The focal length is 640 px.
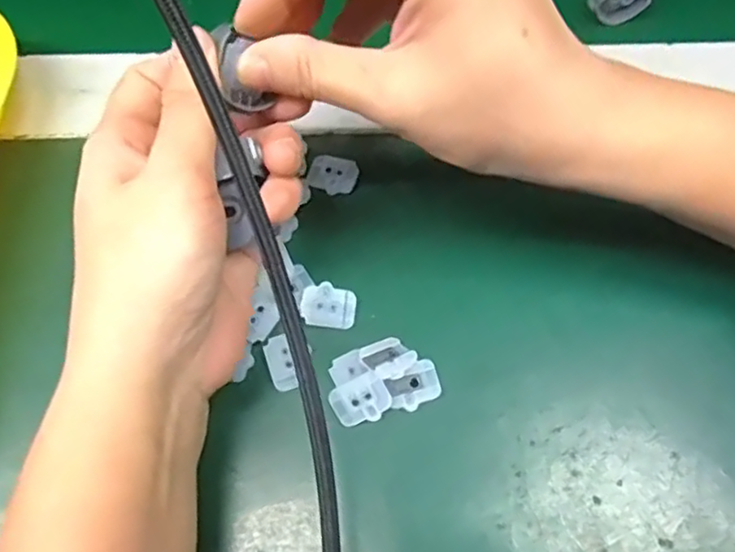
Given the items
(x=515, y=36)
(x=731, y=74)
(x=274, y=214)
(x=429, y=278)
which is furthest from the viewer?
(x=731, y=74)

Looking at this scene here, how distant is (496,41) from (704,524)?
18.0cm

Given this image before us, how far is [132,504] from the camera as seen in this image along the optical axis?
0.181 m

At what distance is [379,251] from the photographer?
271 mm

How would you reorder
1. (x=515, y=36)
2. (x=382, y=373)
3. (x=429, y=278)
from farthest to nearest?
(x=429, y=278)
(x=382, y=373)
(x=515, y=36)

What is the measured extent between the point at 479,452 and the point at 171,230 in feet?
0.476

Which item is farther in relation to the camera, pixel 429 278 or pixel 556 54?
pixel 429 278

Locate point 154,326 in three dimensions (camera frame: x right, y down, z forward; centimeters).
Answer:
(-6.1, 1.5, 18.4)

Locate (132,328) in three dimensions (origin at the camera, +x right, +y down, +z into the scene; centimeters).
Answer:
(-6.7, 1.5, 18.3)

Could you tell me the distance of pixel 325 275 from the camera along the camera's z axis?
0.871ft

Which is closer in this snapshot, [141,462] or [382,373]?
[141,462]

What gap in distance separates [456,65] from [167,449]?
141 millimetres

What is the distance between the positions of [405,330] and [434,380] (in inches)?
0.98

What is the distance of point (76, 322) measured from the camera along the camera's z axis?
191mm

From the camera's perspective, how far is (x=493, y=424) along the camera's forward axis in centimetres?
25.4

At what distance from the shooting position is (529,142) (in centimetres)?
19.3

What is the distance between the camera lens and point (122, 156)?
8.07 inches

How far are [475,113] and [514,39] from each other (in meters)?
0.022

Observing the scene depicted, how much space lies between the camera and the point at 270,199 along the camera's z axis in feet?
0.706

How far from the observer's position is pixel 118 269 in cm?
18.6

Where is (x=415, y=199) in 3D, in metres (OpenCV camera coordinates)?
(0.021, -0.033, 0.277)

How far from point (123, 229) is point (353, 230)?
0.109m

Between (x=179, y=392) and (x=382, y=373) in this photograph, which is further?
(x=382, y=373)
